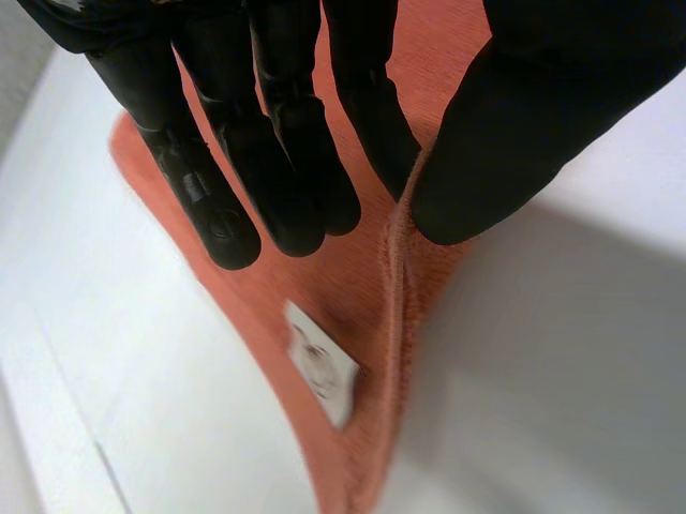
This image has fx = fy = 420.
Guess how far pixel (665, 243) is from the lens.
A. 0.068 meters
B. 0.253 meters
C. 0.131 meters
C. 0.131 meters
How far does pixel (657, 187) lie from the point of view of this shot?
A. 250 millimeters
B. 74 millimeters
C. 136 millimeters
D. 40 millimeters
C. 136 millimeters
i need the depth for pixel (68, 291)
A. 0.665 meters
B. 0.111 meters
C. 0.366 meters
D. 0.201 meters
C. 0.366 meters
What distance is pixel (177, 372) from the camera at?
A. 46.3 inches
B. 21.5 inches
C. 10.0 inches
C. 10.0 inches
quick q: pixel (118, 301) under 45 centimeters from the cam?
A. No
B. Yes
B. Yes
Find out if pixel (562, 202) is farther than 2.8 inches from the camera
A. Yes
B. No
A. Yes
